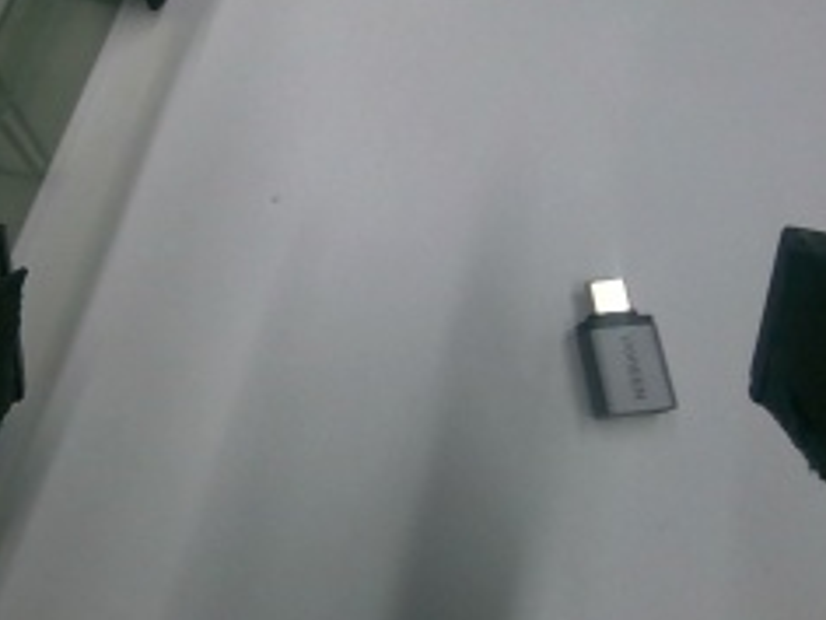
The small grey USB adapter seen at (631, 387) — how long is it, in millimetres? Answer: Approximately 25 mm
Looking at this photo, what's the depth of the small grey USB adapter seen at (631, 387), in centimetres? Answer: Approximately 14 cm
